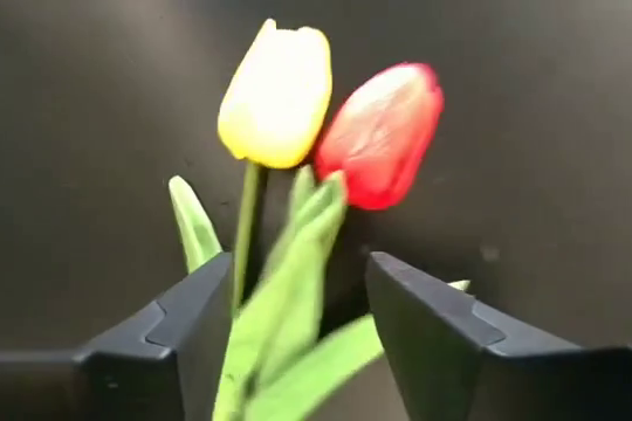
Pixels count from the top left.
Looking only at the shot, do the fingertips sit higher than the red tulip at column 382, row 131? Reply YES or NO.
NO

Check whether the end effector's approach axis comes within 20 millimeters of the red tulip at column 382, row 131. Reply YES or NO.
NO

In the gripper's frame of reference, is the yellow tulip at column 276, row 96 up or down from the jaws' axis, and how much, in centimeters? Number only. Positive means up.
4.6

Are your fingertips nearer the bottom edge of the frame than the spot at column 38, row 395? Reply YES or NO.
NO

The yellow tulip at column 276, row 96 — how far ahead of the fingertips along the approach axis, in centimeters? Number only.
2.4

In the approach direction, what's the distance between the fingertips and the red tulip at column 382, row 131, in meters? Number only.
0.013

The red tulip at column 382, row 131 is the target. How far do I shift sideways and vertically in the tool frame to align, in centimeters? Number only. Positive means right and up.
[2.0, 3.8]

